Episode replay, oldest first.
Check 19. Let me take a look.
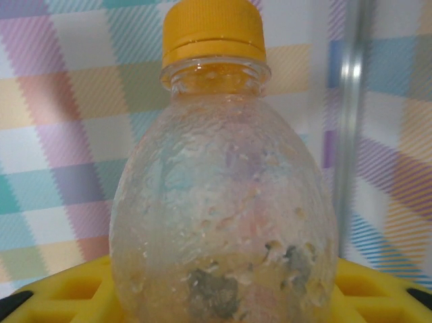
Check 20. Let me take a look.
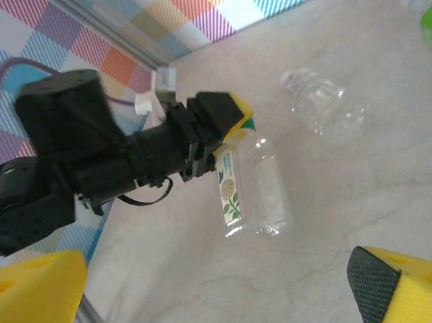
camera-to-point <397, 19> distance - 34.8 cm
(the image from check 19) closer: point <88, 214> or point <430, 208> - point <430, 208>
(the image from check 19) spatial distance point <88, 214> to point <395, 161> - 60.1 cm
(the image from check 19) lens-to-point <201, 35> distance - 7.2 cm
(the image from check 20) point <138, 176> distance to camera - 26.4 cm
